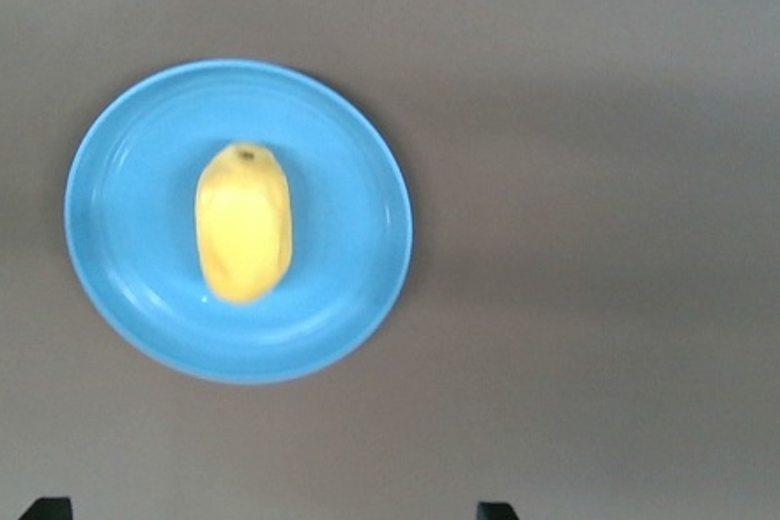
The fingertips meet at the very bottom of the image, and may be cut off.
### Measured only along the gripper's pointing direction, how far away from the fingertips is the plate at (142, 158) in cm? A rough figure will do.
~24 centimetres

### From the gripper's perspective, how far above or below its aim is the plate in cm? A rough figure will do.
10 centimetres up

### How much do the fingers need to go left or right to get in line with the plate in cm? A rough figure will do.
9 centimetres to the left

